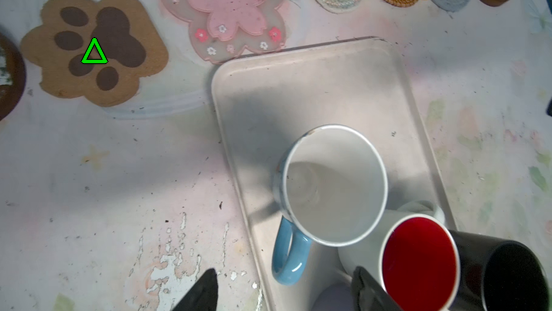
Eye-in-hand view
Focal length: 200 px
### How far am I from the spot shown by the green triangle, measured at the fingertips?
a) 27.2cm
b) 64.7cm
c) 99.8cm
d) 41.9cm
a

